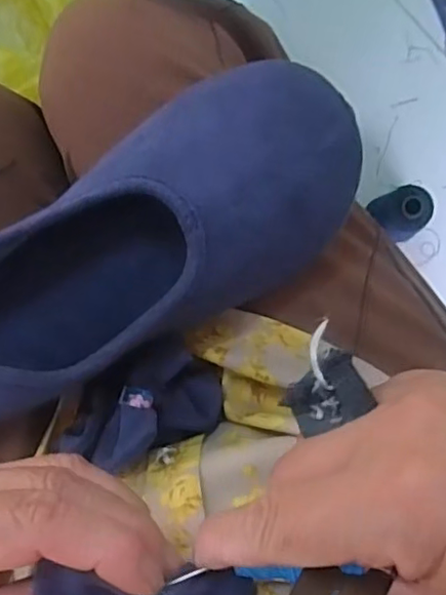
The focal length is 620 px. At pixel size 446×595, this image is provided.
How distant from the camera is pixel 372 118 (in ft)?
2.641

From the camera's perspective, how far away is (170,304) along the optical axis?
0.281 meters

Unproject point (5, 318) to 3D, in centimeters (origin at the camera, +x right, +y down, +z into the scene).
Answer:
(-11.2, 1.2, 31.5)

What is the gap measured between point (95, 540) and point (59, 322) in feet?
0.523

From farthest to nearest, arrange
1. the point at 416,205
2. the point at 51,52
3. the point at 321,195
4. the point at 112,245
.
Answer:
1. the point at 416,205
2. the point at 51,52
3. the point at 112,245
4. the point at 321,195

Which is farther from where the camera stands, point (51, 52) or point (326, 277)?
point (51, 52)

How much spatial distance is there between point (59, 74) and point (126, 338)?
0.173 m

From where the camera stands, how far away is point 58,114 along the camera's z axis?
367 mm

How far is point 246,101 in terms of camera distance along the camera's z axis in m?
0.285

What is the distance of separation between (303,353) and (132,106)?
164mm

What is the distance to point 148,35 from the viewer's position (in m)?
0.343

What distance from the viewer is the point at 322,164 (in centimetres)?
27.8

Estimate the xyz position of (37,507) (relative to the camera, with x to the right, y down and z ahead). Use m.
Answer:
(-0.056, 0.063, 0.177)

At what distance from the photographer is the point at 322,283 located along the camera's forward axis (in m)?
0.324

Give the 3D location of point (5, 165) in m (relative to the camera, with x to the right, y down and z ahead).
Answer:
(-0.121, -0.072, 0.354)

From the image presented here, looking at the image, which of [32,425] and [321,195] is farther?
[32,425]

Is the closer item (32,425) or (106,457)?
(106,457)

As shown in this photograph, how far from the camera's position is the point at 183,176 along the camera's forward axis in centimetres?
28.0

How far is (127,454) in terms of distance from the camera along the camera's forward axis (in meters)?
0.288

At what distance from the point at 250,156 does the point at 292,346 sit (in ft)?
0.323

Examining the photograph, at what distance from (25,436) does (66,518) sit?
16.7 centimetres

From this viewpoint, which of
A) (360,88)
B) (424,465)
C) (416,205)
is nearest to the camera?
(424,465)

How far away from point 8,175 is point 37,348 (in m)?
0.104
